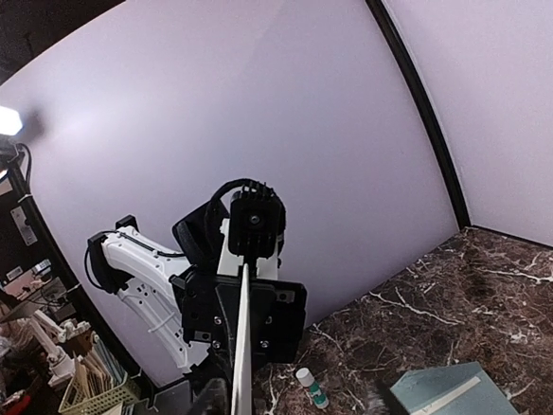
Q: What's the remaining forward stroke to the white cap at (304,374)? Round it.
A: 11 inches.
